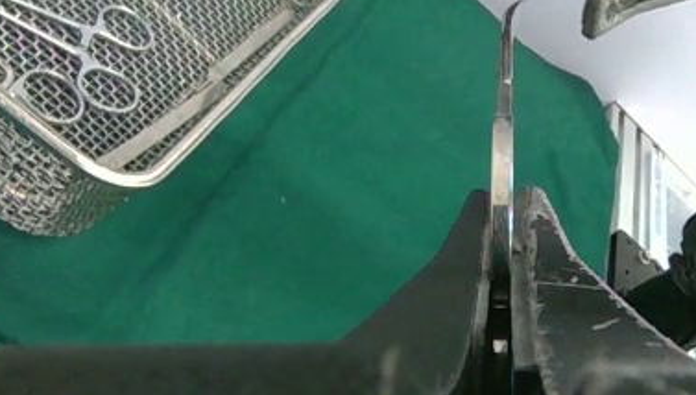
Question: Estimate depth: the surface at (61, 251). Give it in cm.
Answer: Looks like 38.0 centimetres.

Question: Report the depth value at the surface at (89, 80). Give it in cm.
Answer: 42.9 centimetres, roughly.

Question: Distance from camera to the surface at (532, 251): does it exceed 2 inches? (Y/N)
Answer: Y

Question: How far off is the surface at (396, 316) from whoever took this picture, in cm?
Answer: Depth: 8.9 centimetres.

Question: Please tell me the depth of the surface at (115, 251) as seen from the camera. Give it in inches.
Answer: The depth is 15.6 inches.

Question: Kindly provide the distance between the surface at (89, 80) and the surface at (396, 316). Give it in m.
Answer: approx 0.372 metres

